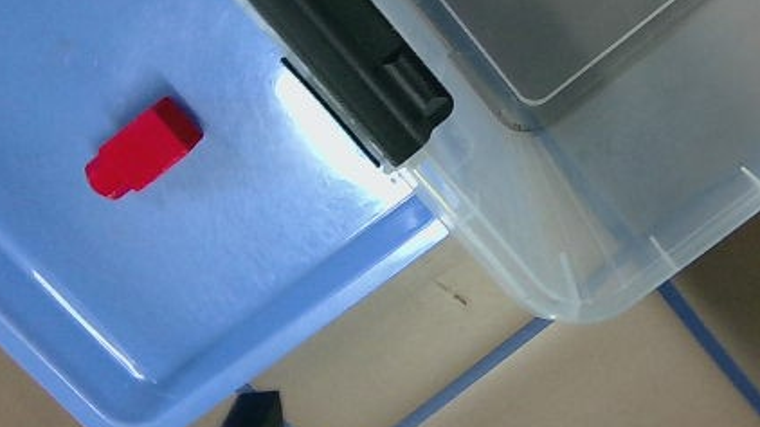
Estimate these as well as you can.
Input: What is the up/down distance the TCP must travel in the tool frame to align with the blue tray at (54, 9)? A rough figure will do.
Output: Moving 75 mm up aligns it.
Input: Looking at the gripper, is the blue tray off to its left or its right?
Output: Easy: left.
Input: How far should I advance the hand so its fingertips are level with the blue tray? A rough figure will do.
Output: 296 mm ahead.
